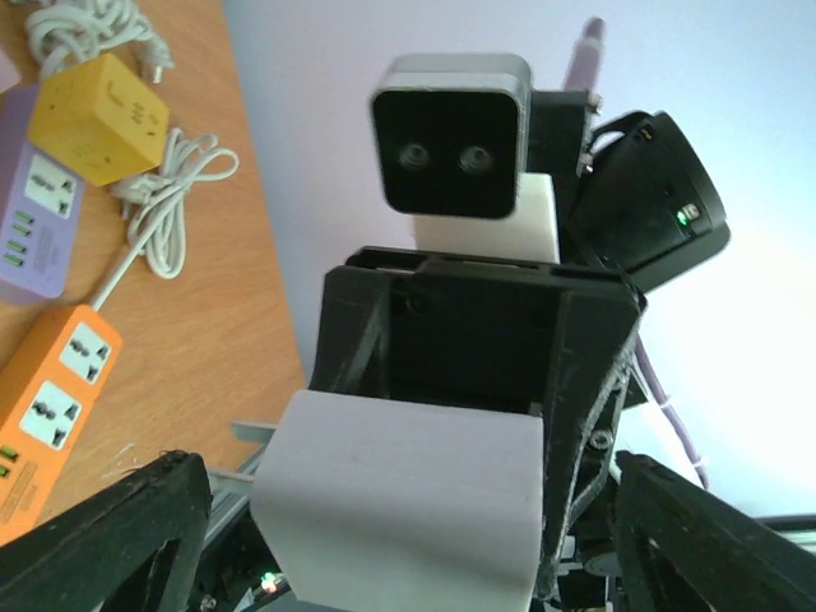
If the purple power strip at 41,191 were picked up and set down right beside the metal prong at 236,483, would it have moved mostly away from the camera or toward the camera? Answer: toward the camera
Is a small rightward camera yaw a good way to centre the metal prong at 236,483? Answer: no
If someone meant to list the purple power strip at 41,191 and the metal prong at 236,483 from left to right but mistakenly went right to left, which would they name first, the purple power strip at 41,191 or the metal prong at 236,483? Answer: the metal prong
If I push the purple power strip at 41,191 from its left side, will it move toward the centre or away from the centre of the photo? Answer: toward the centre
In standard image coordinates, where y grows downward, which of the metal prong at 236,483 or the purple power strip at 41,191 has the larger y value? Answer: the metal prong
